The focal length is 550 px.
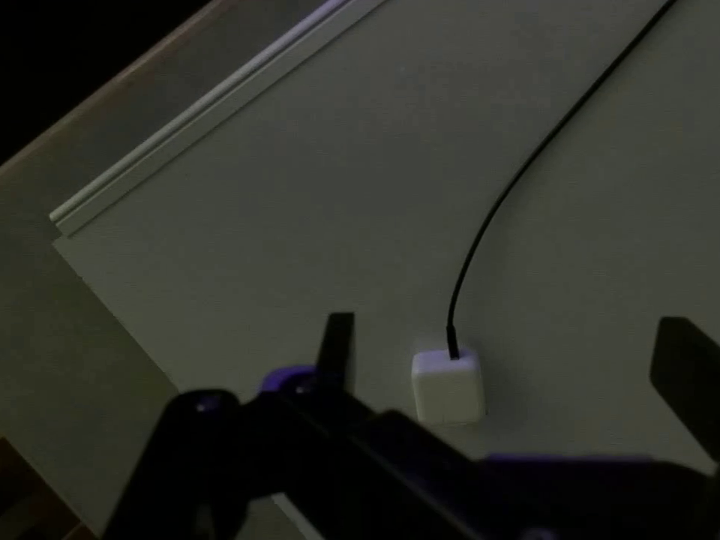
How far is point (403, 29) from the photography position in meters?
0.313

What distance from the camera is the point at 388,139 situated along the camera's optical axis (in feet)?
1.094

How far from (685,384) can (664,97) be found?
22.9 centimetres

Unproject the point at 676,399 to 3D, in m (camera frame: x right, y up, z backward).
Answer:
(0.085, -0.035, -0.141)

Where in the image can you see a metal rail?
[211,115]

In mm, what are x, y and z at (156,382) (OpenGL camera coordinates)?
(-147, -82, -416)

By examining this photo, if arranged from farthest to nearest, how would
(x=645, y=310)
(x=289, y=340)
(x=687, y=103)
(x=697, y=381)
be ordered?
(x=289, y=340)
(x=645, y=310)
(x=687, y=103)
(x=697, y=381)

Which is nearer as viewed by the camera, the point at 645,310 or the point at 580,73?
the point at 580,73

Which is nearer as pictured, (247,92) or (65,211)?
(247,92)

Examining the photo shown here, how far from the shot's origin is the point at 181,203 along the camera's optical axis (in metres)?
0.366

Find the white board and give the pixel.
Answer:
(316, 247)

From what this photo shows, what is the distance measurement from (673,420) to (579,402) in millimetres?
66

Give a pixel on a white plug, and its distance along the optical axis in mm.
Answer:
(448, 385), 350 mm

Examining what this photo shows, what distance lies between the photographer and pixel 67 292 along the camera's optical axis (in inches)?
15.84

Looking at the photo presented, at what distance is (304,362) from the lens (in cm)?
39.0

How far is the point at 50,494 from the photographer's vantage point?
21.66 inches

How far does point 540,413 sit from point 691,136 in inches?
7.99

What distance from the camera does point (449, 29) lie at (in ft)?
1.015

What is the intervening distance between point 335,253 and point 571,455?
222mm

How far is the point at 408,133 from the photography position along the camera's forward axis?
13.01 inches
